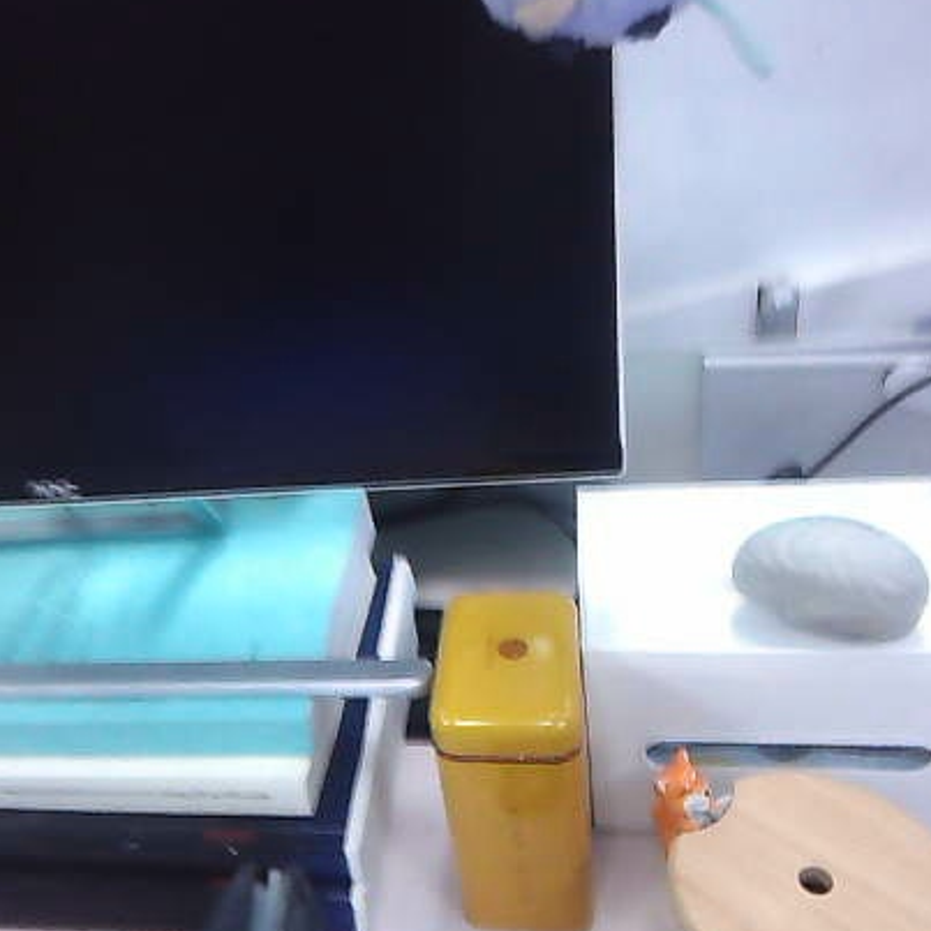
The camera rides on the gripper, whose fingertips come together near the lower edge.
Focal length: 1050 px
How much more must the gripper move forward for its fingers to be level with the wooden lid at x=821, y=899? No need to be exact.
19 centimeters

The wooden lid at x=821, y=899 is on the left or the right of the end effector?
right

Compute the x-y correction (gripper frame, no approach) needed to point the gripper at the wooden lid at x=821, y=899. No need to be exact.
right: 17 centimeters; down: 25 centimeters

